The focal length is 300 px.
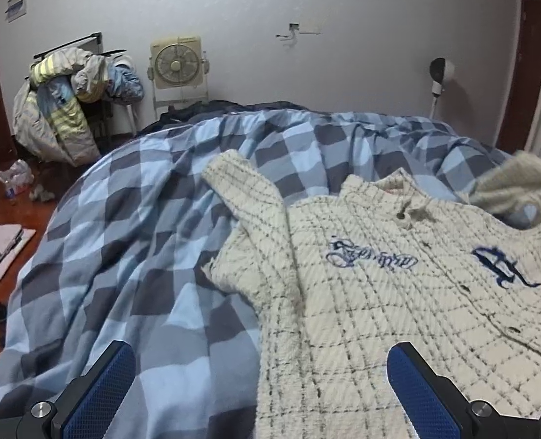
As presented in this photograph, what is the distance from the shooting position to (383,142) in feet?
2.10

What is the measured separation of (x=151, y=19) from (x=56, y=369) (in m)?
2.54

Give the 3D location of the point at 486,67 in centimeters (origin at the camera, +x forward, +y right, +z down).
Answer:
(216.9, 214.6, -160.0)

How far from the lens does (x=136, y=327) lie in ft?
1.14

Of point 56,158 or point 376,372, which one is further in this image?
point 56,158

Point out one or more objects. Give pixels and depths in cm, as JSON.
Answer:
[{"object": "bed", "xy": [140, 229], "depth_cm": 51.5}, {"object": "cream checked jacket", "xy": [394, 307], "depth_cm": 27.6}]

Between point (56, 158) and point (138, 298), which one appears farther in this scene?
point (56, 158)

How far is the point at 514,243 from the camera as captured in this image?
0.41m

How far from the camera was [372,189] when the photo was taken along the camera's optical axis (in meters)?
0.53

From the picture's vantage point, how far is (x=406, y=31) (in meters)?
2.06

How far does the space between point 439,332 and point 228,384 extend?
20.3 cm

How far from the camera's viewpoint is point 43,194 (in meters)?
1.71

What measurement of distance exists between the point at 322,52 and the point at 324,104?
473mm

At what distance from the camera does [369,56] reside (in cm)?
221.6

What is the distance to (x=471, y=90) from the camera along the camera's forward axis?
7.651 feet

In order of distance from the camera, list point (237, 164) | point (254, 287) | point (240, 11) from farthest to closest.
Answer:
point (240, 11), point (237, 164), point (254, 287)

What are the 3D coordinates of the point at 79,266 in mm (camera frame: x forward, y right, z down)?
(421, -314, 69)
